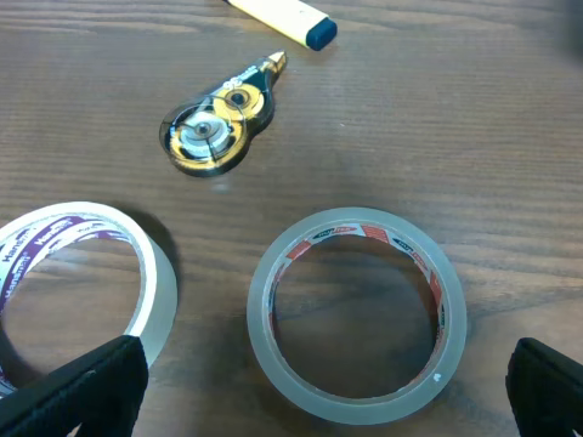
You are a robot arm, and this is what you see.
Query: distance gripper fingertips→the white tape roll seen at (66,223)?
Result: 15.6 cm.
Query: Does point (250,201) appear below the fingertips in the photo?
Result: No.
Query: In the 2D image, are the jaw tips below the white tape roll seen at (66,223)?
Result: Yes.
